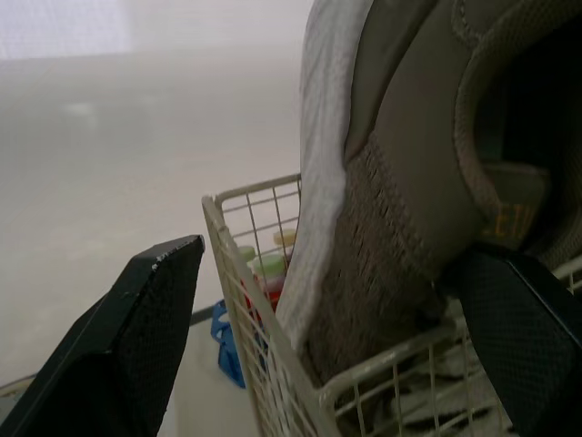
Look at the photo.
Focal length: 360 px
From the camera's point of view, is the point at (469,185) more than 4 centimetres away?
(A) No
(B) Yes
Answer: (B) Yes
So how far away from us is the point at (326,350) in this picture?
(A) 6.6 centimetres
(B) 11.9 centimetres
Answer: (B) 11.9 centimetres
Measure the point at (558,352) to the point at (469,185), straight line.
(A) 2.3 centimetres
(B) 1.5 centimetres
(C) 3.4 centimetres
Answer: (C) 3.4 centimetres
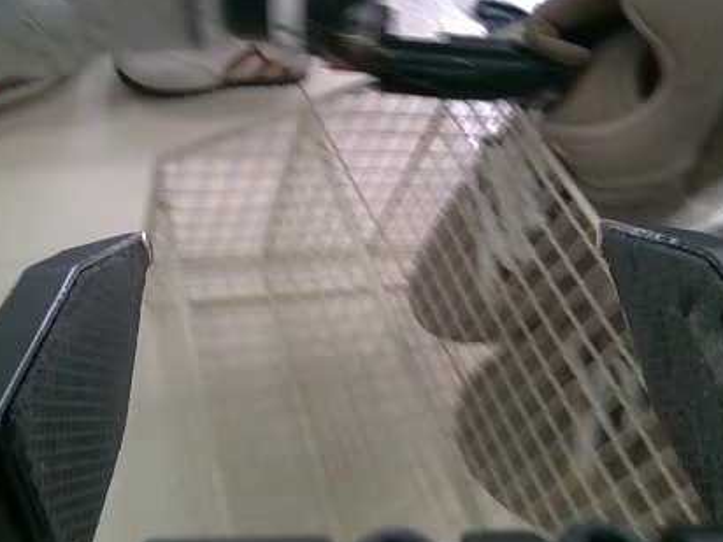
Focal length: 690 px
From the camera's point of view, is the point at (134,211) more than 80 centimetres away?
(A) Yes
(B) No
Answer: (B) No
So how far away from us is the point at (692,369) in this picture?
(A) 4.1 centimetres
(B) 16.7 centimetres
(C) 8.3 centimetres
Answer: (C) 8.3 centimetres
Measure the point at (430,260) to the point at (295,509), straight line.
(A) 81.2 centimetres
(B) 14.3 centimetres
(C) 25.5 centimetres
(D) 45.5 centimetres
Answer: (B) 14.3 centimetres
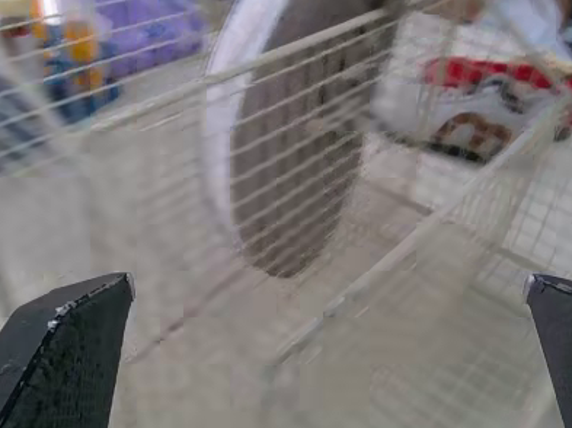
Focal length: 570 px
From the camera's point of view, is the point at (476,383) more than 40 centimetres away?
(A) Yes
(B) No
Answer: (B) No
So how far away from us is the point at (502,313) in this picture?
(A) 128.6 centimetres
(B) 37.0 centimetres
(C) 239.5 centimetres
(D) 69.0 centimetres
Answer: (B) 37.0 centimetres
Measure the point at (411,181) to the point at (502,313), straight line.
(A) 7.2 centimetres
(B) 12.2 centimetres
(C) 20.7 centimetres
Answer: (B) 12.2 centimetres
